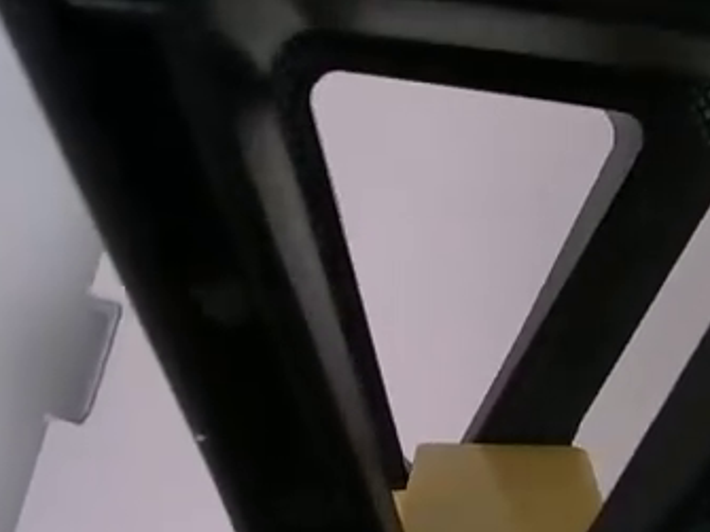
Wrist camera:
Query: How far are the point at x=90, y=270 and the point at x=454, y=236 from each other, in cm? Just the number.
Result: 24.1
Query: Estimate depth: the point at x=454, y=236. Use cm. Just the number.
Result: 33.5
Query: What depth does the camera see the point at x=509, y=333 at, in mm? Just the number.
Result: 307
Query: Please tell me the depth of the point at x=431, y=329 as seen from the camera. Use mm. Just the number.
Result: 328
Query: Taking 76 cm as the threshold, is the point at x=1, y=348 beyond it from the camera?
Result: nope
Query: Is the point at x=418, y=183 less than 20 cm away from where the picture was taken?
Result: nope
